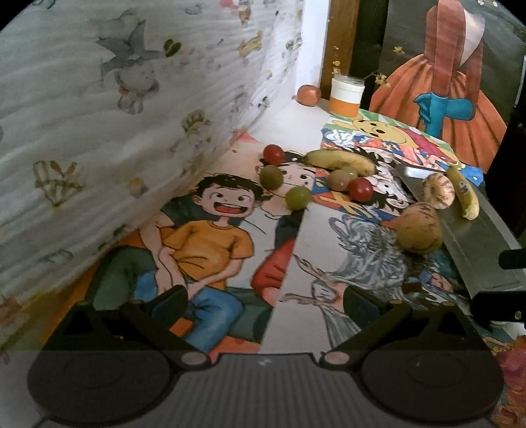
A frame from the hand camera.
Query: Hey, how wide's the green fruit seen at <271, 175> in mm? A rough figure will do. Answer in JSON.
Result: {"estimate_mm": 27}
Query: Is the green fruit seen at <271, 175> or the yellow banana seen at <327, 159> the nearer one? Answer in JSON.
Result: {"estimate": "green fruit"}
